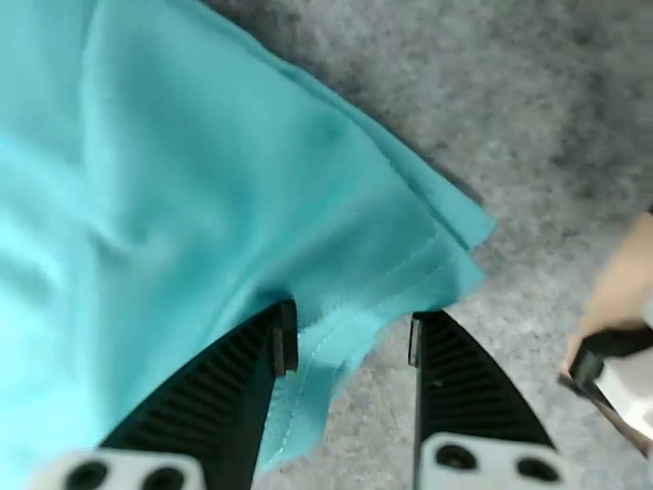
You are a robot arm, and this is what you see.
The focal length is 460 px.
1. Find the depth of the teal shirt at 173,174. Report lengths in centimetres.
11.8 cm
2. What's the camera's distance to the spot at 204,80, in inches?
4.2 in
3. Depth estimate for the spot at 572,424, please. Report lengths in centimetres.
14.9 cm
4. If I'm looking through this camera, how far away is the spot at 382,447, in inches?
6.1 in
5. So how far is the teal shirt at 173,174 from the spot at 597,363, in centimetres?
13.0 cm
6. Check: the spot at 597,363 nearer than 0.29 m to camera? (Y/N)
Y
